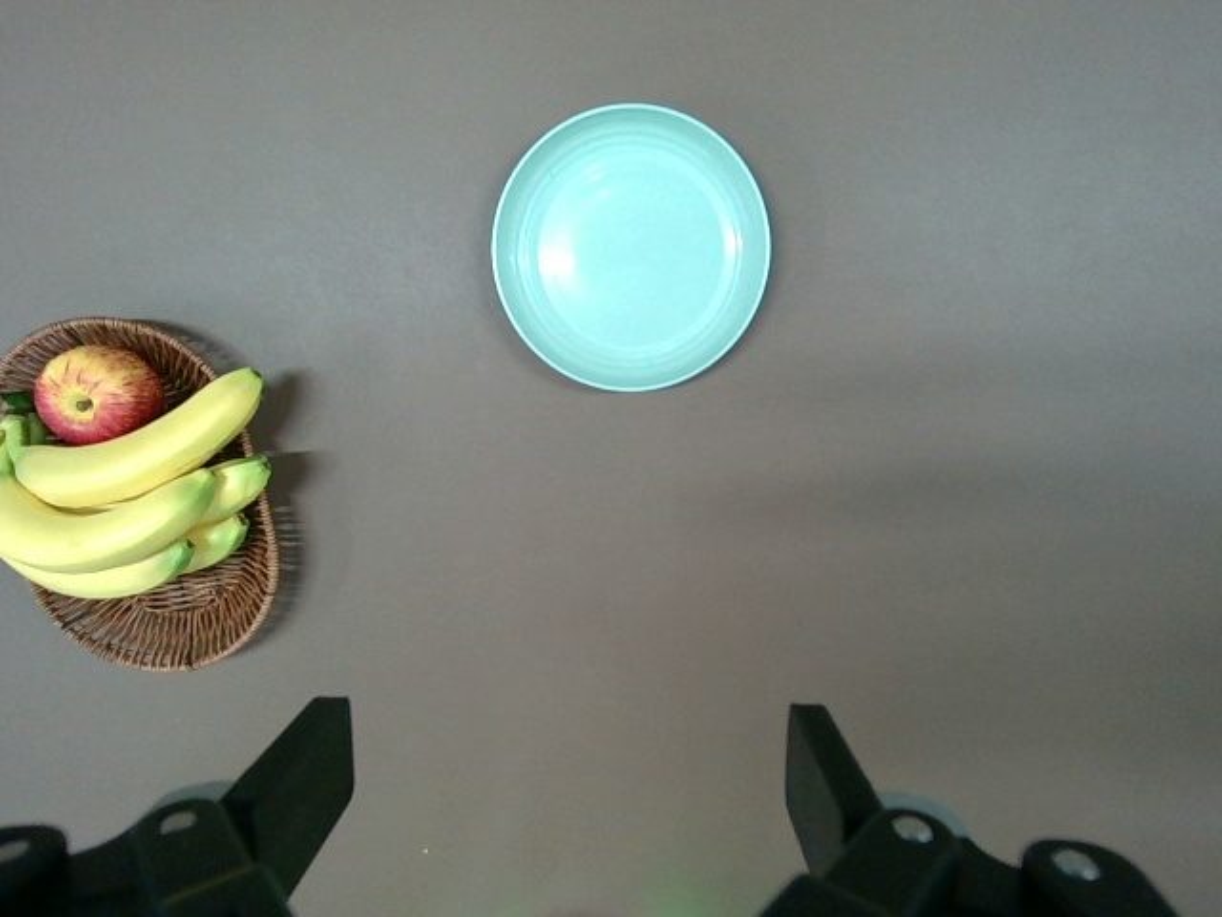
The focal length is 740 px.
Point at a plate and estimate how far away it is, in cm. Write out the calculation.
Location: (631, 228)
Edge pixels: (632, 104), (632, 390)
Size in pixels = 390 - 104 = 286 px
Real size ≈ 20.0 cm
Distance from the camera = focal length · real size / size in pixels = 740 · 20.0 / 286 = 51.7 cm
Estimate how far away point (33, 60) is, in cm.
52.3
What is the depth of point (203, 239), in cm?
54.8
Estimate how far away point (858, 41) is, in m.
0.520
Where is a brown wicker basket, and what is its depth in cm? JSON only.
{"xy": [184, 625], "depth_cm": 59.7}
